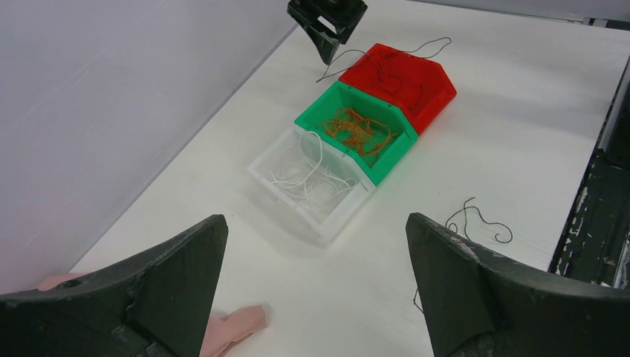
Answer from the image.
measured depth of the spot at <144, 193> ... 675 millimetres
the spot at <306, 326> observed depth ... 466 millimetres
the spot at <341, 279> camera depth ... 489 millimetres
